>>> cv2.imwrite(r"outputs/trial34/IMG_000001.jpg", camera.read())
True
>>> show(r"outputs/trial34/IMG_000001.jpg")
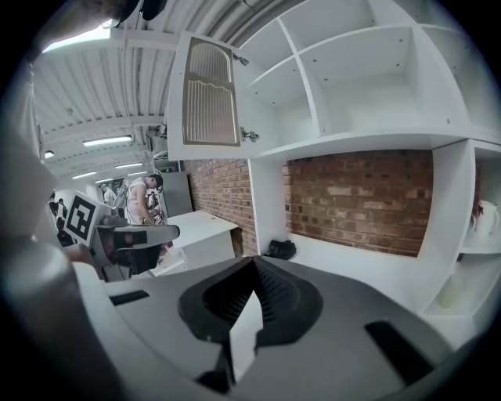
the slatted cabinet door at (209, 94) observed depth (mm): 335
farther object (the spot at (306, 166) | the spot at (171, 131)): spot at (306, 166)
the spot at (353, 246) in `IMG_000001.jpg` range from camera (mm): 487
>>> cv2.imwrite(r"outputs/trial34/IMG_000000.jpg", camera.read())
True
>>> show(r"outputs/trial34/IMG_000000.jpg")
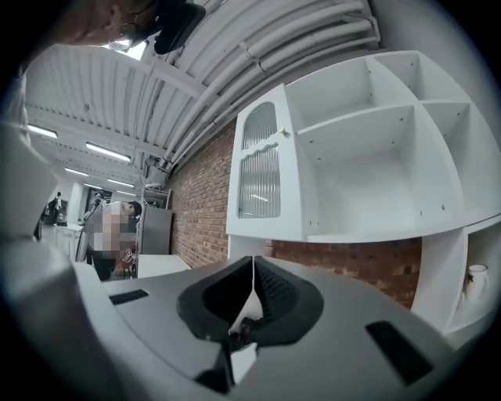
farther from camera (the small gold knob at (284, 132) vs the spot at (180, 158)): spot at (180, 158)
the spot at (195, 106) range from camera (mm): 1057
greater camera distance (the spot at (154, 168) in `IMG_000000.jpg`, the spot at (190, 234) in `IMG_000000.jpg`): spot at (154, 168) in `IMG_000000.jpg`
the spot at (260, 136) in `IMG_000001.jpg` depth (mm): 511
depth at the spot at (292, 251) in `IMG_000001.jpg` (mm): 576
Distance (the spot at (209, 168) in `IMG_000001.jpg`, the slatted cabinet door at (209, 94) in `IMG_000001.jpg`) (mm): 1225
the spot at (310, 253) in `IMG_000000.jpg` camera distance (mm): 516
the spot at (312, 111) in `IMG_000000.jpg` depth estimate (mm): 513
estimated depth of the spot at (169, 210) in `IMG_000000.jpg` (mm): 1979
